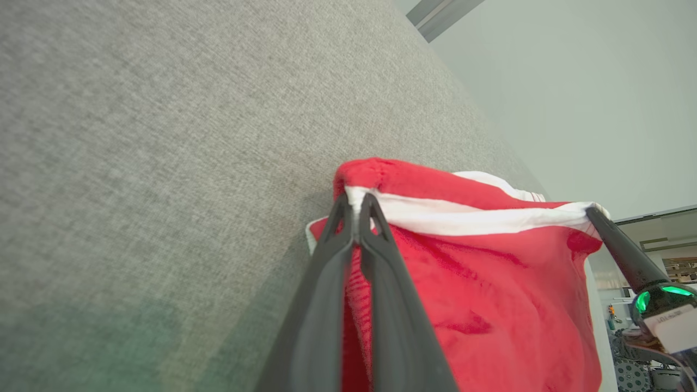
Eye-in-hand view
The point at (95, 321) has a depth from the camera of 0.068 m.
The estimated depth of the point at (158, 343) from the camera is 0.075 m.
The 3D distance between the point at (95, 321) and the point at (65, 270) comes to 0.016 m.
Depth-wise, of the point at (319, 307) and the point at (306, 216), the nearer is the point at (319, 307).
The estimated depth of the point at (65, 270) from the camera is 0.067 m.
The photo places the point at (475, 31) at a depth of 0.546 m.
